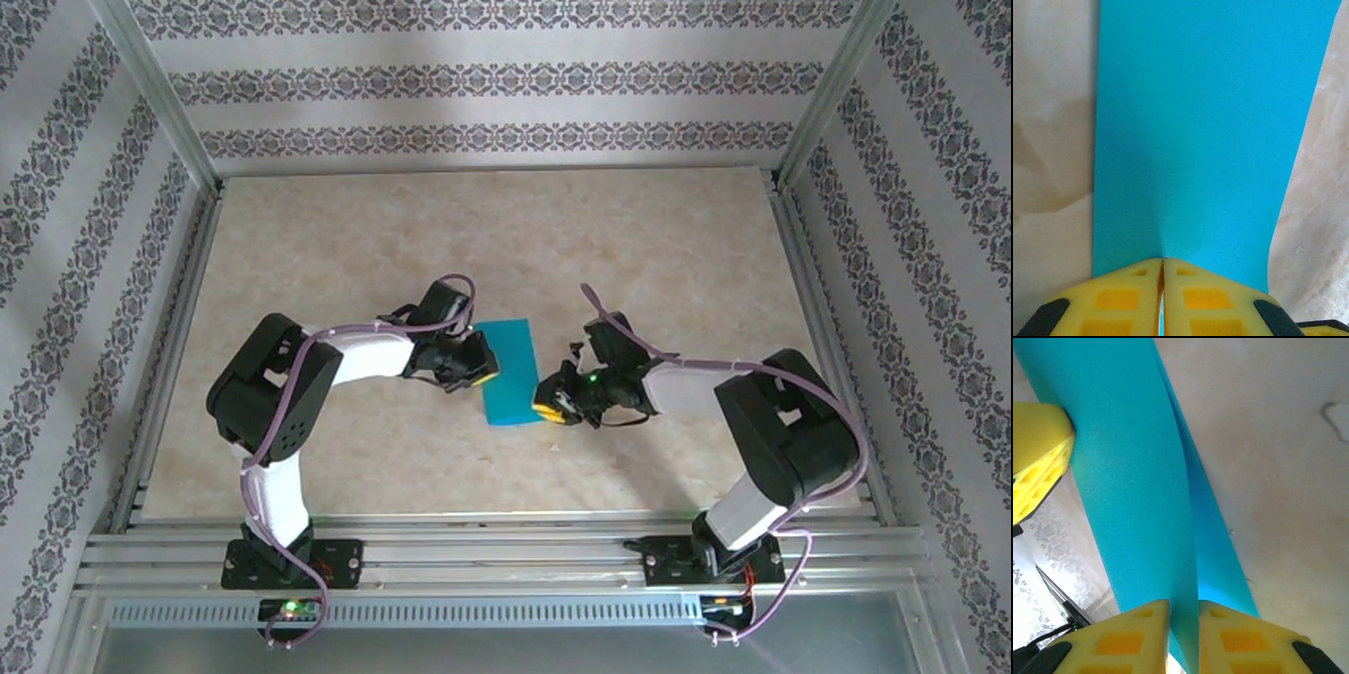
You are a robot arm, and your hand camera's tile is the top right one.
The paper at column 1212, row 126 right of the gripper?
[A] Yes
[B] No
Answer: [A] Yes
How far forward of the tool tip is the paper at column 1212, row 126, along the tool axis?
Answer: 0.012 m
